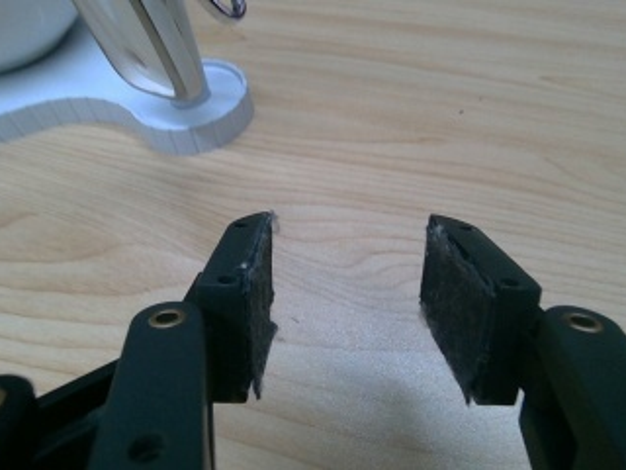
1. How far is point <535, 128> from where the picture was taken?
Point <535, 128> appears at a camera distance of 19.8 centimetres.
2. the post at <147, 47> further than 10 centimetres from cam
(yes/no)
Yes.
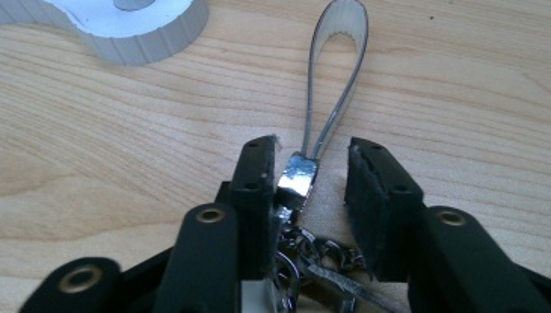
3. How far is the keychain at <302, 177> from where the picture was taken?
The keychain at <302, 177> appears at a camera distance of 8.9 centimetres.
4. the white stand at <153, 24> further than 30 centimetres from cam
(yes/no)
No.
